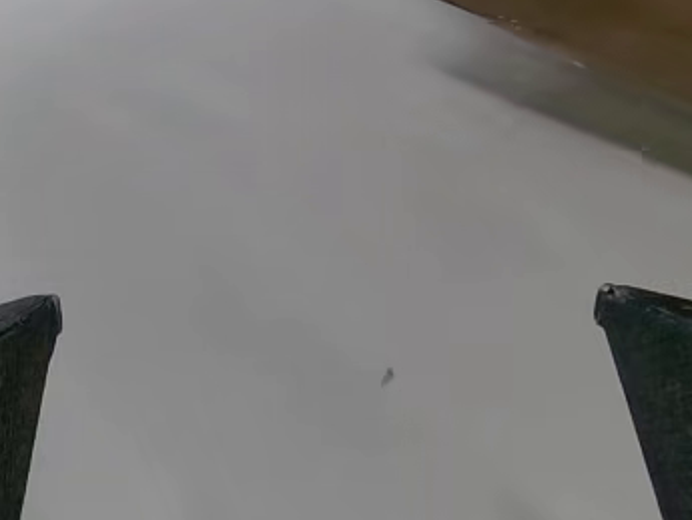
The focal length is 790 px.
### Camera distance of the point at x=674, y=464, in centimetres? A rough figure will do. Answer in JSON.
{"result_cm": 9}

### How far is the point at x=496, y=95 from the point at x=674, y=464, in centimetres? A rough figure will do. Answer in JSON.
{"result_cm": 24}

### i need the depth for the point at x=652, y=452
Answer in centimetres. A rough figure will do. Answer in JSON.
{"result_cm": 9}

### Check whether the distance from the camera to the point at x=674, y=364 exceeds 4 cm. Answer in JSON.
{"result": true}

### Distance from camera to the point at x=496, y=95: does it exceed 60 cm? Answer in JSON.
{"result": false}

